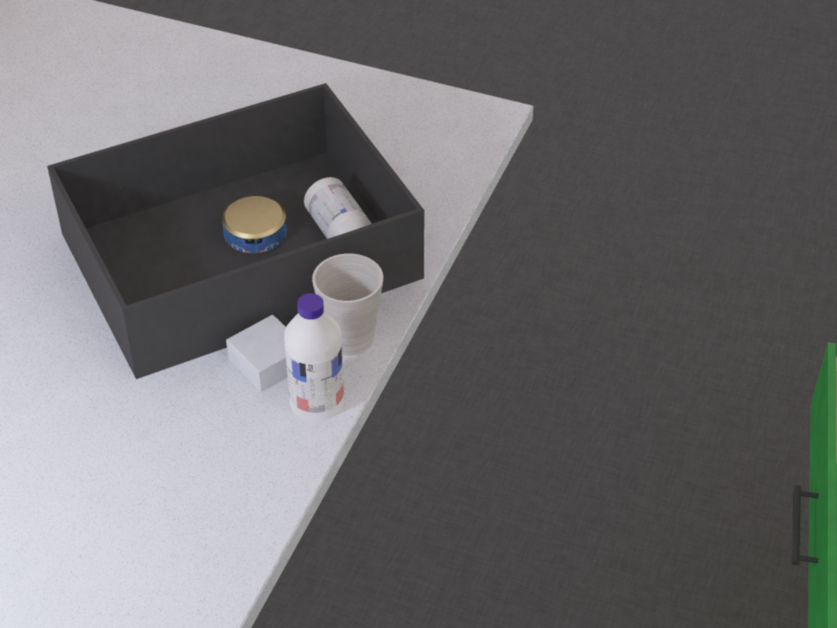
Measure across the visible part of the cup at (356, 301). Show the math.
Physical size ≈ 11.5 cm
Opposite edges: (336, 255), (374, 339)
Size in the image = sqrt((374 - 336)^2 + (339 - 255)^2) = 92 px
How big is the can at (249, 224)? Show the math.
Physical size ≈ 8.4 cm
Opposite edges: (222, 224), (285, 224)
Size in the image = 285 - 222 = 63 px
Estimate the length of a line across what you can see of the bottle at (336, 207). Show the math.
Physical size ≈ 5.9 cm
Opposite edges: (315, 222), (352, 197)
Size in the image = sqrt((352 - 315)^2 + (222 - 197)^2) = 45 px
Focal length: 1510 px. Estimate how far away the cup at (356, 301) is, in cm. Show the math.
Depth = focal length * physical size / size in the image = 1510 * 11.5 / 92 = 188.8 cm
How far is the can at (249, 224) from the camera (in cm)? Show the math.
Depth = focal length * physical size / size in the image = 1510 * 8.4 / 63 = 201.3 cm
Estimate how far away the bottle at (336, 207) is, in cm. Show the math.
Depth = focal length * physical size / size in the image = 1510 * 5.9 / 45 = 198.0 cm
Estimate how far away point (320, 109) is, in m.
2.121
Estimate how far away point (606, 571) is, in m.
2.514
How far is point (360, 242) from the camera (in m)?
1.898
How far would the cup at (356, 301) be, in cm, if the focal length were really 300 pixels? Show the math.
Depth = focal length * physical size / size in the image = 300 * 11.5 / 92 = 37.5 cm
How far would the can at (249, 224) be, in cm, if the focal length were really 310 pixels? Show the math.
Depth = focal length * physical size / size in the image = 310 * 8.4 / 63 = 41.3 cm
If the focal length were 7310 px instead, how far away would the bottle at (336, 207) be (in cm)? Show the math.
Depth = focal length * physical size / size in the image = 7310 * 5.9 / 45 = 958.4 cm
